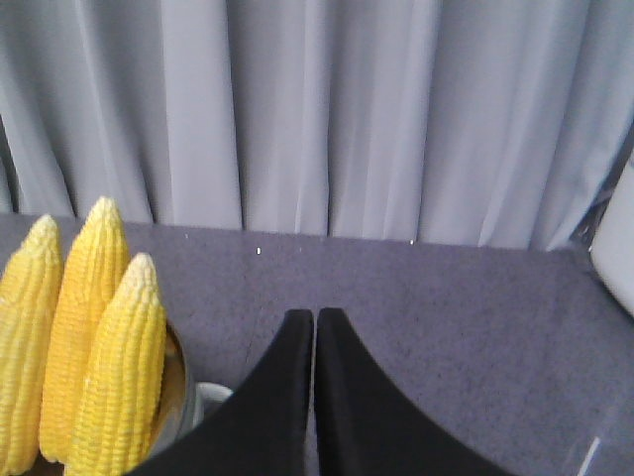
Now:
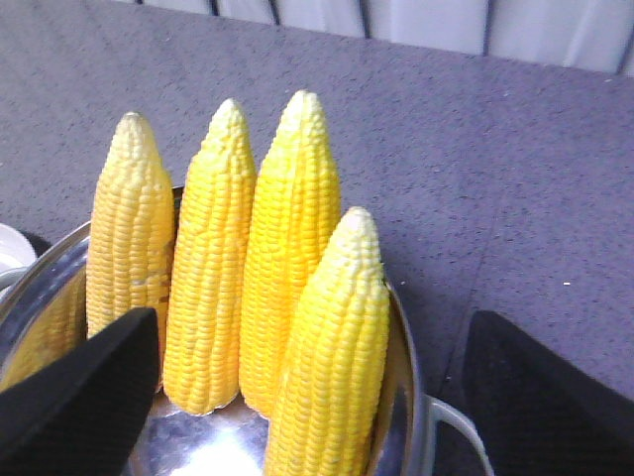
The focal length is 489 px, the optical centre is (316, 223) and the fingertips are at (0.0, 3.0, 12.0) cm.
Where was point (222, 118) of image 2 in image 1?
[40, 225]
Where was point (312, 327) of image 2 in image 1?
[109, 330]
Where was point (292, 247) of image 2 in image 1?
[94, 293]
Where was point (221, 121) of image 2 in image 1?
[39, 226]
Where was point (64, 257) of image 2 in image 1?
out of view
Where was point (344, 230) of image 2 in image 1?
[133, 265]
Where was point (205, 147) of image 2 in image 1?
[25, 244]
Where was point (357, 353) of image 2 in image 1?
[142, 342]
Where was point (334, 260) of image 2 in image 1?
[126, 284]
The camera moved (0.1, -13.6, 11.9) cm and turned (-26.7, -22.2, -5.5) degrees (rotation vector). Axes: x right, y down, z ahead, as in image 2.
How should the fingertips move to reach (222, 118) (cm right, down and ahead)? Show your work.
Same point in image 1: (40, 225)
Lens distortion: small
Corrected for the turn = (40, 225) rotated by (26.7, 22.2, 5.5) degrees = (251, -25)
Disparity in y = -25 − 118 = -143 px
Pixels from centre = -25 − 223 = -248 px
Depth = (focal length × move down − pixels from centre × move ahead) ÷ disparity = (489 × (-13.6) − (-248) × 11.9) ÷ (-143) = (-6650.4 − (-2951.2)) ÷ (-143) = -3699.2 ÷ (-143) = 25.9 cm
Right of the camera = (x − centre x) × depth ÷ focal length = (222 − 316) × 25.9 ÷ 489 = -5.0 cm
Down from the camera = (y − centre y) × depth ÷ focal length = (118 − 223) × 25.9 ÷ 489 = -5.6 cm
Offset = (right, down, depth) − fingertips = (-5.0, -5.6, 25.9) − (0.0, 3.0, 12.0) = (-5.0, -8.6, 13.9) cm
Between the fingers? no
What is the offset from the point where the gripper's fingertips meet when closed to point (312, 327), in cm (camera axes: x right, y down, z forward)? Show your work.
Same point in image 1: (109, 330)
Lens distortion: small
Corrected for the turn = (109, 330) rotated by (26.7, 22.2, 5.5) degrees = (313, 86)
Disparity in y = 86 − 327 = -241 px
Pixels from centre = 86 − 223 = -137 px
Depth = (focal length × move down − pixels from centre × move ahead) ÷ disparity = (489 × (-13.6) − (-137) × 11.9) ÷ (-241) = (-6650.4 − (-1630.3)) ÷ (-241) = -5020.1 ÷ (-241) = 20.8 cm
Right of the camera = (x − centre x) × depth ÷ focal length = (312 − 316) × 20.8 ÷ 489 = -0.2 cm
Down from the camera = (y − centre y) × depth ÷ focal length = (327 − 223) × 20.8 ÷ 489 = 4.4 cm
Offset = (right, down, depth) − fingertips = (-0.2, 4.4, 20.8) − (0.0, 3.0, 12.0) = (-0.2, 1.4, 8.8) cm
Between the fingers? no
